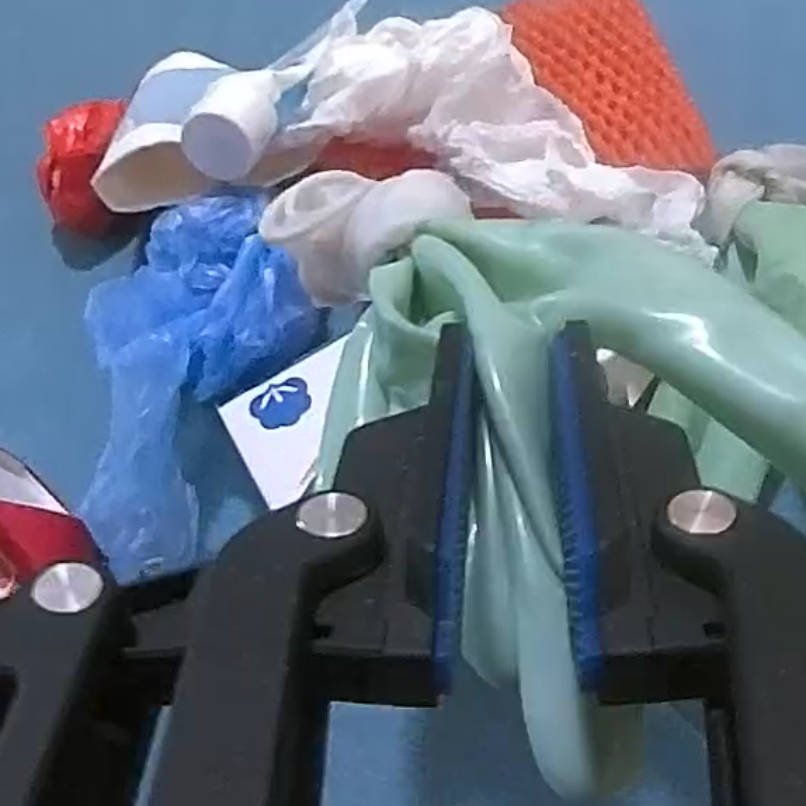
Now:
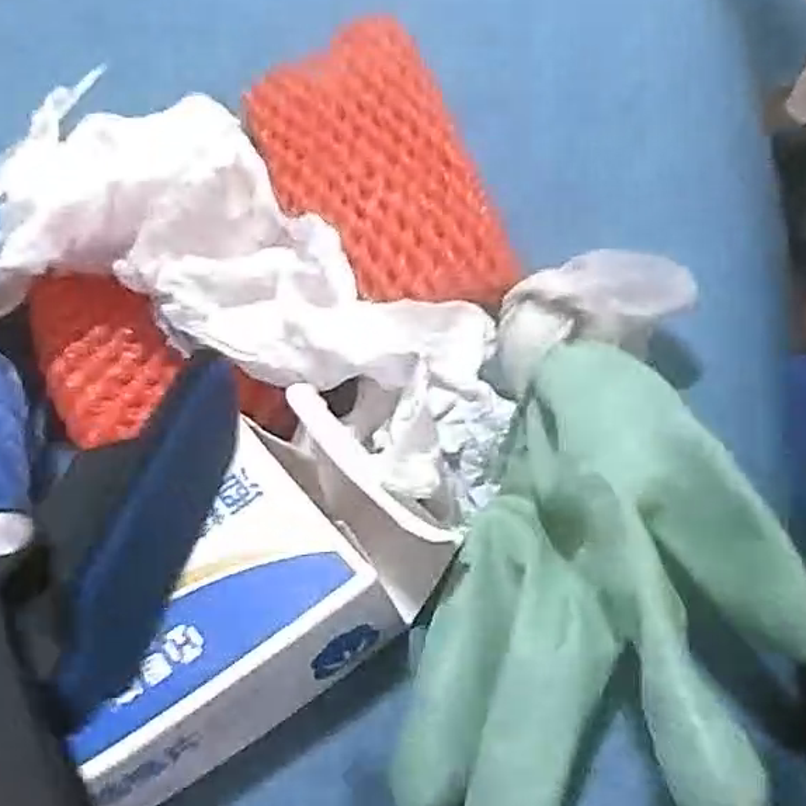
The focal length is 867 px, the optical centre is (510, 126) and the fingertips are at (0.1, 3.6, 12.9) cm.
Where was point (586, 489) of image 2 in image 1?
[780, 283]
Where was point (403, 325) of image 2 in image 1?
[638, 182]
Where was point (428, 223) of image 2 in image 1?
[649, 118]
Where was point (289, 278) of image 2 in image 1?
[553, 143]
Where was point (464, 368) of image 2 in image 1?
[680, 220]
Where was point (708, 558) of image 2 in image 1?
out of view
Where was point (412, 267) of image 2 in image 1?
[637, 149]
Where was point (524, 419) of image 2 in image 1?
[726, 257]
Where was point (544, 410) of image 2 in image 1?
[741, 248]
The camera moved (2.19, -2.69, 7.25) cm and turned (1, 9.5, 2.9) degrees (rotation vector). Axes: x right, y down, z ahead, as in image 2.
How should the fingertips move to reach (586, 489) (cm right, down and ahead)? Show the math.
In image 1: (780, 283)
Lens distortion: large, but it has little effect on this depth
Corrected for the turn = (780, 283) rotated by (-1, -9.5, -2.9) degrees = (637, 283)
Parallax in y = 283 − 489 = -206 px
Pixels from centre = 283 − 126 = 157 px
Depth = (focal length × move down − pixels from centre × move ahead) / parallax = (867 × (-2.69) − 157 × 7.25) / (-206) = (-2332.23 − 1138.25) / (-206) = -3470.48 / (-206) = 16.8 cm
Right of the camera ≈ 1.6 cm
Down from the camera ≈ 7.5 cm
From the fingertips = (right, down, depth) − fingertips = (1.6, 7.5, 16.8) − (0.1, 3.6, 12.9) = (1.5, 3.9, 3.9) cm
Between the fingers? no
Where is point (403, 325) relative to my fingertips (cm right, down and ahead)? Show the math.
In image 1: (638, 182)
Lens distortion: small
Corrected for the turn = (638, 182) rotated by (-1, -9.5, -2.9) degrees = (496, 194)
Parallax in y = 194 − 325 = -131 px
Pixels from centre = 194 − 126 = 68 px
Depth = (focal length × move down − pixels from centre × move ahead) / parallax = (867 × (-2.69) − 68 × 7.25) / (-131) = (-2332.23 − 493) / (-131) = -2825.23 / (-131) = 21.6 cm
Right of the camera = (x − centre x) × depth / focal length = (403 − 510) × 21.6 / 867 = -2.7 cm
Down from the camera = (y − centre y) × depth / focal length = (325 − 126) × 21.6 / 867 = 5.0 cm
From the fingertips = (right, down, depth) − fingertips = (-2.7, 5.0, 21.6) − (0.1, 3.6, 12.9) = (-2.8, 1.4, 8.7) cm
Between the fingers? no
